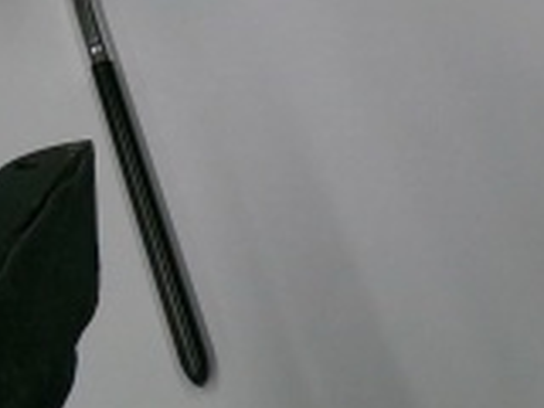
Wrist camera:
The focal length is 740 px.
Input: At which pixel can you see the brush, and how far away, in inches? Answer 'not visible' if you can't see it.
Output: [134, 147], 8.8 inches
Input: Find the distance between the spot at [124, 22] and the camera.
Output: 9.6 inches
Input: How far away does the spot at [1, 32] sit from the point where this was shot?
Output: 9.6 inches
